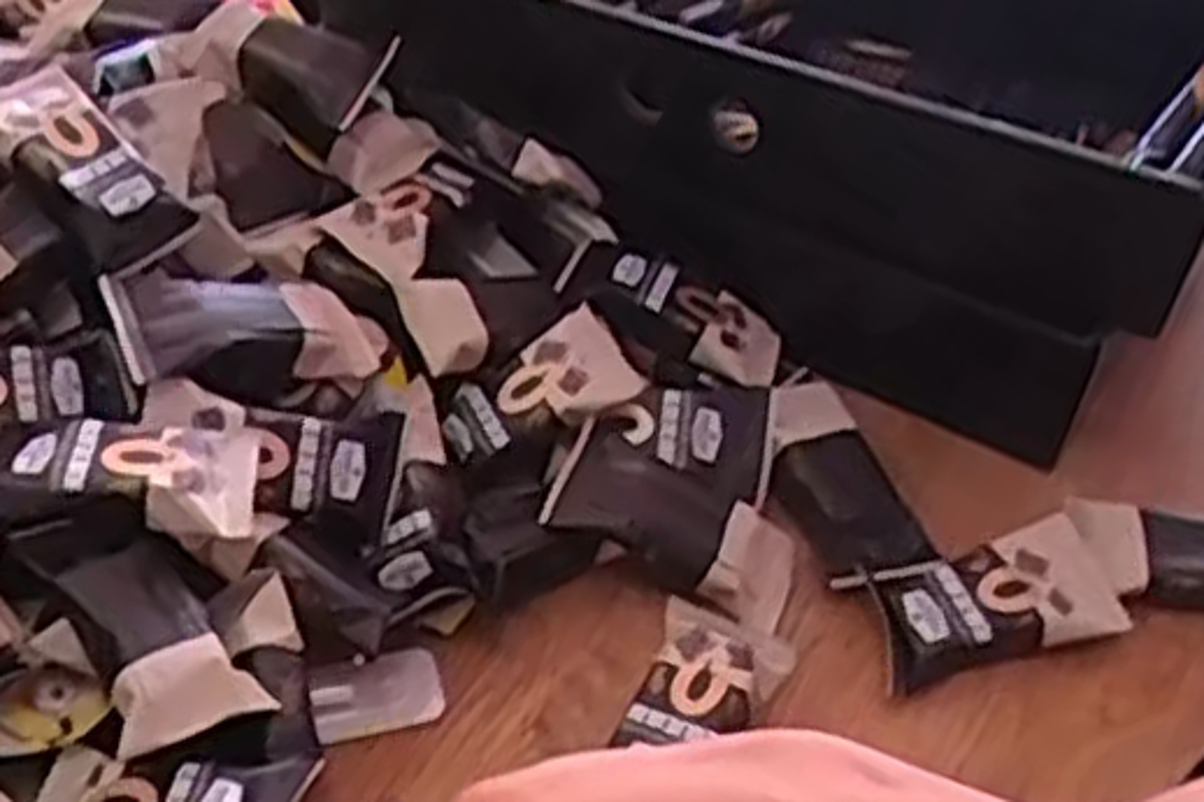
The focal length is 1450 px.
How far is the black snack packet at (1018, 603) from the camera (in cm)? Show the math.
Edge pixels: (885, 629), (1130, 559)
Physical size ≈ 7.3 cm
Apparent size = √((1130 − 885)² + (629 − 559)²) = 255 px
Distance = focal length × physical size / apparent size = 1450 × 7.3 / 255 = 41.5 cm
